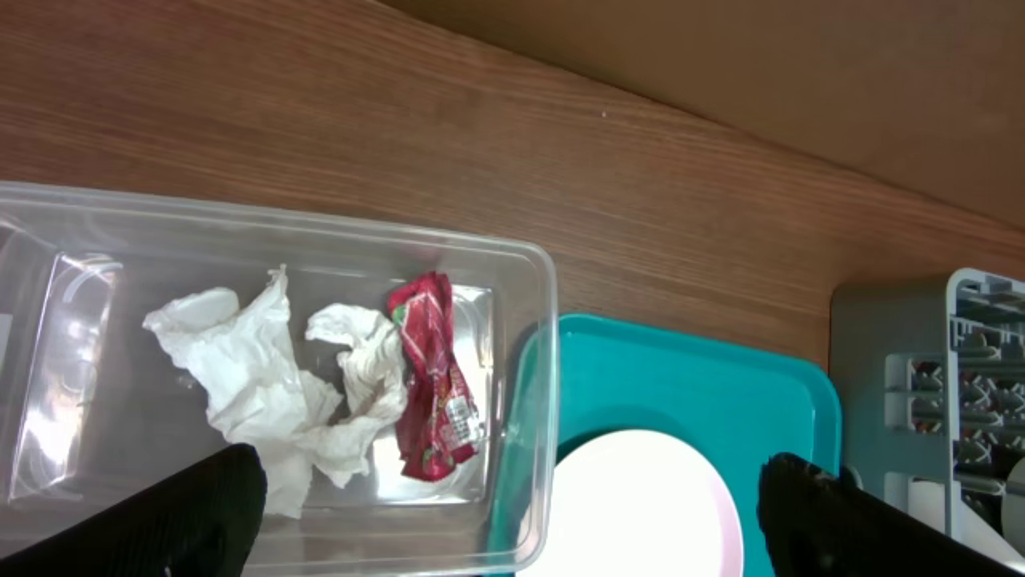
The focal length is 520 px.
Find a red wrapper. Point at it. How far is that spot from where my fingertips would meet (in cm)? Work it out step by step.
Where the fingertips would meet: at (510, 474), depth ≈ 9.5 cm
Red wrapper: at (439, 423), depth ≈ 34.4 cm
Forward = object depth − fingertip depth = 34.4 − 9.5 = 24.9 cm
Right of the fingertips ≈ -4.9 cm
Down from the fingertips ≈ 5.5 cm
Distance = √(forward² + right² + down²) = √(24.9² + (-4.9)² + 5.5²) = 26.0 cm
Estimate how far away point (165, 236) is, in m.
0.312
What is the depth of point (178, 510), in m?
0.072
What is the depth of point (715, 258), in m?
0.475
